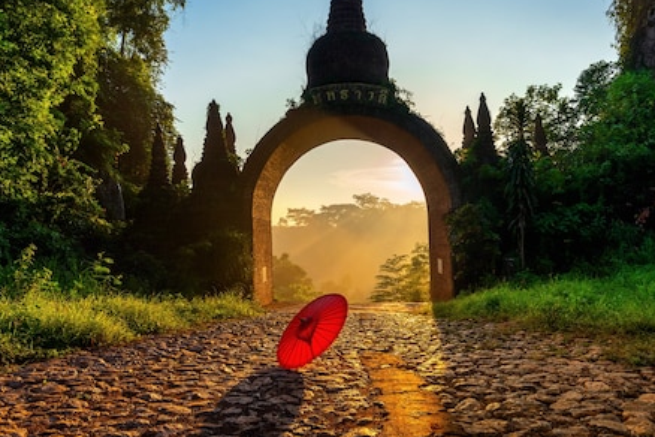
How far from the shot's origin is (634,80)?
1375cm

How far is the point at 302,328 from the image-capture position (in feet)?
13.5

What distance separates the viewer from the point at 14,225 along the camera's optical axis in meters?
9.15

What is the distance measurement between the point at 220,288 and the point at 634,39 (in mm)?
16598

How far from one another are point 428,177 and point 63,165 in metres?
11.1

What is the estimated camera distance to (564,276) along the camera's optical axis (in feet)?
34.6

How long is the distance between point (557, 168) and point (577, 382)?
37.8 feet

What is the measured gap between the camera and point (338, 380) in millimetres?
4005

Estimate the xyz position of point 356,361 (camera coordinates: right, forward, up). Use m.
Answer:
(0.31, 4.95, -1.51)

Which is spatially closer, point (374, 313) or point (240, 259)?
point (374, 313)

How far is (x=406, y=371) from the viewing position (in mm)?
4433

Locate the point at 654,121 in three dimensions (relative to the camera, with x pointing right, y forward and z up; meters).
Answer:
(9.01, 12.35, 2.66)

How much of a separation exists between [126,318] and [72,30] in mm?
6050

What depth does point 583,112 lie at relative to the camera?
18.6 metres

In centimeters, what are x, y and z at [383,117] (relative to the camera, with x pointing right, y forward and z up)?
(191, 1536, 342)

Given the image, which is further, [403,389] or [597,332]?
[597,332]

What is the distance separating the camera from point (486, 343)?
230 inches

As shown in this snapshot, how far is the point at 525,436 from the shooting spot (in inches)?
102

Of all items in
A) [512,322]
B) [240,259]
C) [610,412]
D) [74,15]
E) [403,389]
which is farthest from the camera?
[240,259]

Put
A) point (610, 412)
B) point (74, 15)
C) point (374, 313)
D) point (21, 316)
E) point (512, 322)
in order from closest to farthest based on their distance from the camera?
1. point (610, 412)
2. point (21, 316)
3. point (512, 322)
4. point (74, 15)
5. point (374, 313)

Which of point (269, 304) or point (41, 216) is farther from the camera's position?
point (269, 304)

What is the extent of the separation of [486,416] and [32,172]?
10.1 metres

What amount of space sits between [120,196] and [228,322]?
8.20 meters
